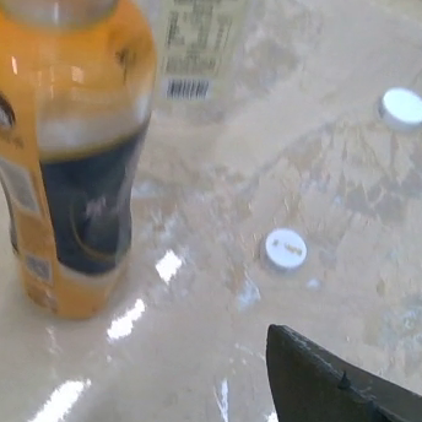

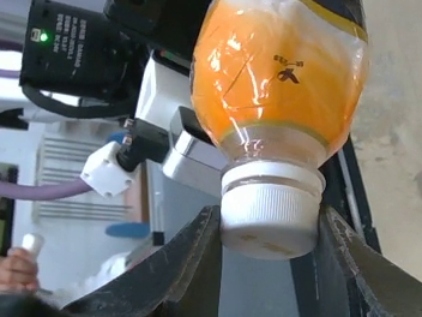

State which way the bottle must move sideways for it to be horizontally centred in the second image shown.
Left.

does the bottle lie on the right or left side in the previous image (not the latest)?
Left.

